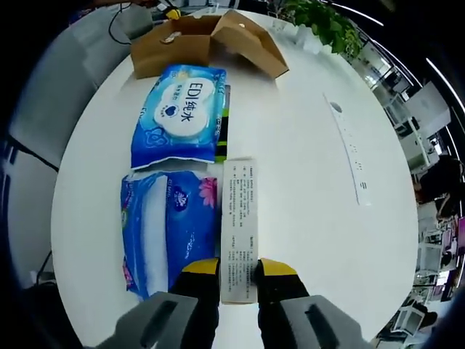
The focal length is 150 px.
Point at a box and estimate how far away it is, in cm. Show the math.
Location: (240, 222)
Opposite edges: (222, 230), (257, 231)
Span in pixels = sqrt((257 - 222)^2 + (231 - 230)^2) = 35 px
Physical span ≈ 2.7 cm
Depth = focal length * physical span / span in pixels = 150 * 2.7 / 35 = 11.6 cm
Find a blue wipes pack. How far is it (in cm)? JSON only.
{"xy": [178, 126], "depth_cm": 15.9}
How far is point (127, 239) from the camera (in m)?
0.093
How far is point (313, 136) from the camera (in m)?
0.243
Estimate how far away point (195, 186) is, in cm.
12.4
